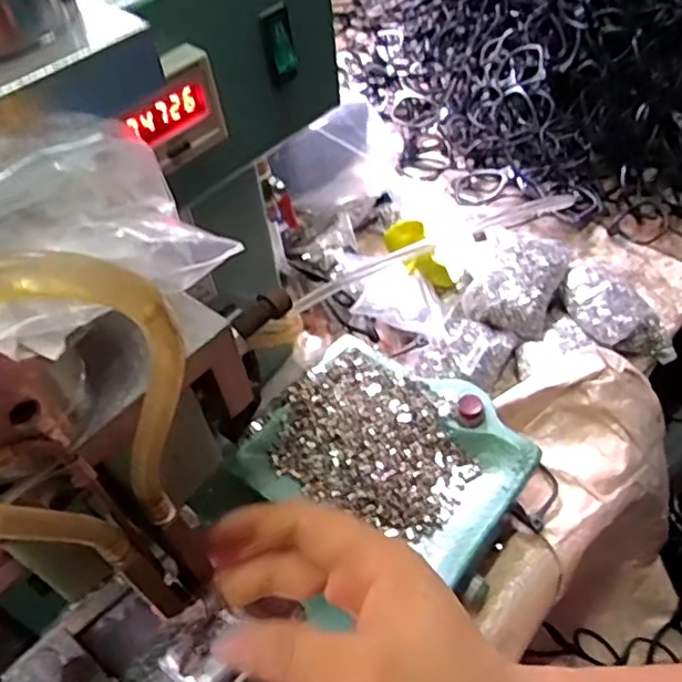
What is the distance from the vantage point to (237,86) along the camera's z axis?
0.894 ft

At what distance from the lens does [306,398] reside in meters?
0.499

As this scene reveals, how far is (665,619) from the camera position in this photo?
2.101 feet

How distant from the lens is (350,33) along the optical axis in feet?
3.303

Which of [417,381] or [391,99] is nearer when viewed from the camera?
[417,381]

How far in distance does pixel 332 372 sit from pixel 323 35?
0.910 feet

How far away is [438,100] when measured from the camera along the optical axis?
841 mm

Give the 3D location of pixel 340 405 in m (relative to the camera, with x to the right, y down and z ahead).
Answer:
(0.001, 0.050, 0.492)

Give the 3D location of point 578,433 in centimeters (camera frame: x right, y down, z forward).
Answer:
(20.1, 7.8, 52.9)

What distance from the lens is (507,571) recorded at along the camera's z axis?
47.2 centimetres

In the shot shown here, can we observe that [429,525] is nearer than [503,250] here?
Yes

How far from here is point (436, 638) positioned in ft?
0.786

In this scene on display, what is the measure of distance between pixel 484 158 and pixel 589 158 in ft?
0.407

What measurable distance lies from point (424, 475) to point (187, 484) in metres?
0.255

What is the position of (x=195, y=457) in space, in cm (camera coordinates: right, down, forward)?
(-5.1, 4.2, 23.8)

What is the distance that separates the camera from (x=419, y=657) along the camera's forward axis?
0.769 feet

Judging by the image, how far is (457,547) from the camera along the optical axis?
0.427 m

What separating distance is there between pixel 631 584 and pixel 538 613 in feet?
0.814

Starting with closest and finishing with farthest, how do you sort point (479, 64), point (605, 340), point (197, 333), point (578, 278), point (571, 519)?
point (197, 333), point (571, 519), point (605, 340), point (578, 278), point (479, 64)

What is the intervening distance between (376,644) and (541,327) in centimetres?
41.2

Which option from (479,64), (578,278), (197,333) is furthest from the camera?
(479,64)

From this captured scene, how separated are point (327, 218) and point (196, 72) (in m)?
0.459

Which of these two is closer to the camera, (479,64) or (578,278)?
(578,278)
